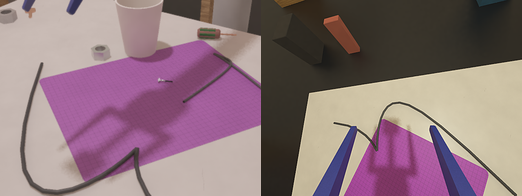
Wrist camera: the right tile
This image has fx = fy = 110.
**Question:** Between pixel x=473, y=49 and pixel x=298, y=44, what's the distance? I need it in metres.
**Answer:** Roughly 1.75 metres.

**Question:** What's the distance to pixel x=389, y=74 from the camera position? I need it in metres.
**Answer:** Roughly 1.20 metres.

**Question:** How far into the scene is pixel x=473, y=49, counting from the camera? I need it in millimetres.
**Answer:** Roughly 1087 millimetres.

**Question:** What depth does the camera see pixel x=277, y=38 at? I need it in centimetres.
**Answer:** Roughly 107 centimetres.

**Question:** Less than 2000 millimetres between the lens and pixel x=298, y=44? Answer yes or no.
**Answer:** Yes.

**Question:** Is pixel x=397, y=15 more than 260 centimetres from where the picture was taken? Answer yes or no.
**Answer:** No.

